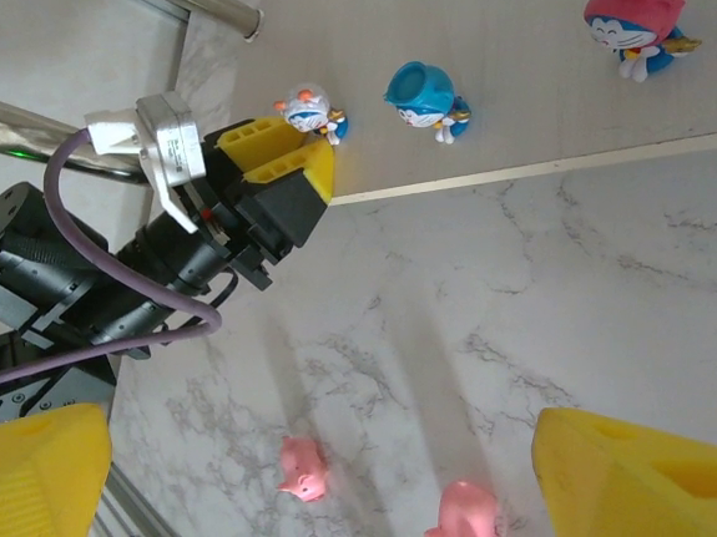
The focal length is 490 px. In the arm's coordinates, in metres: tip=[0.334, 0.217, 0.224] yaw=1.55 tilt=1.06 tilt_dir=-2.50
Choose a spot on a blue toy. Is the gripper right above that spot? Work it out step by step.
Blue toy: at (425, 95)
Going straight down, the gripper lands at: (654, 419)
Offset right in the picture ≈ -0.035 m
Offset up in the picture ≈ 0.141 m
Picture right, in the arm's axes = (cos(yaw), sin(yaw)) = (cos(1.55), sin(1.55)) = (0.021, 1.000)
Picture up, in the arm's axes = (-sin(yaw), cos(yaw)) = (-1.000, 0.021)
Move = offset right * picture right + offset up * picture up = -0.035 * (0.021, 1.000) + 0.141 * (-1.000, 0.021) = (-0.142, -0.032) m
Goal = tip + move = (0.334, 0.217) + (-0.142, -0.032) = (0.192, 0.185) m
Length of the move = sqrt((-0.142)^2 + (-0.032)^2) = 0.146 m
Lined up (within 0.02 m)? 0.146 >= 0.02, so no
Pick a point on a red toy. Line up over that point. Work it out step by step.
Red toy: at (635, 14)
Going straight down, the gripper lands at: (654, 419)
Offset right in the picture ≈ 0.048 m, after correcting for the viewing angle (in raw pixels, the point is left of the landing spot)
Offset up in the picture ≈ 0.130 m
Picture right, in the arm's axes = (cos(yaw), sin(yaw)) = (cos(1.55), sin(1.55)) = (0.021, 1.000)
Picture up, in the arm's axes = (-sin(yaw), cos(yaw)) = (-1.000, 0.021)
Move = offset right * picture right + offset up * picture up = 0.048 * (0.021, 1.000) + 0.130 * (-1.000, 0.021) = (-0.129, 0.051) m
Goal = tip + move = (0.334, 0.217) + (-0.129, 0.051) = (0.205, 0.268) m
Length of the move = sqrt((-0.129)^2 + 0.051^2) = 0.139 m
Lined up to begin with (within 0.02 m)? 0.139 >= 0.02, so no
